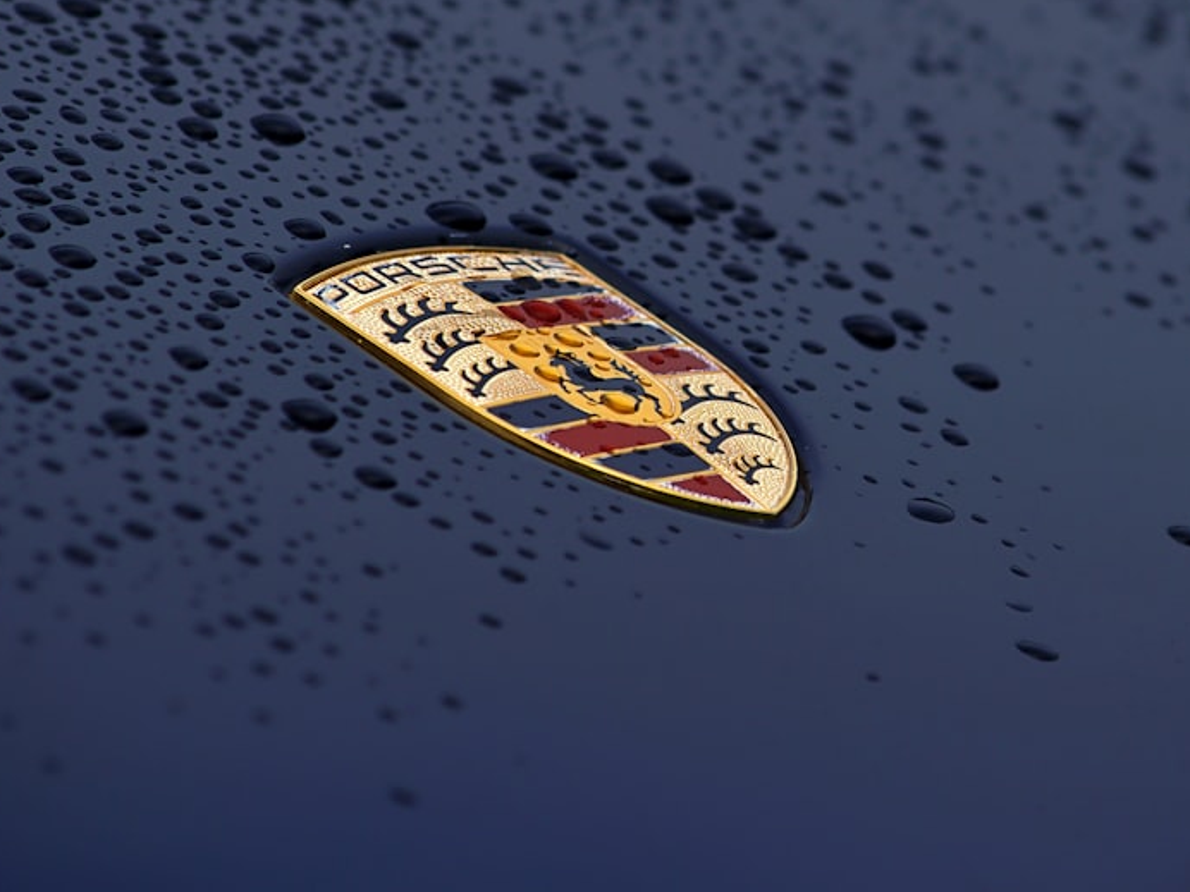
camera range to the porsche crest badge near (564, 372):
332 millimetres
